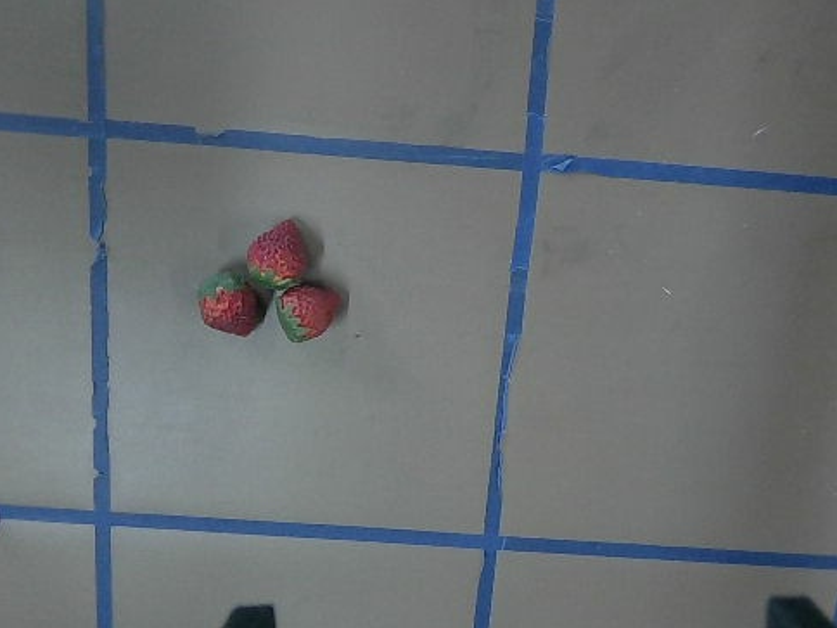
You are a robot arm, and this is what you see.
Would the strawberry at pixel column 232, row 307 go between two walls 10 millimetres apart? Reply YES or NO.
NO
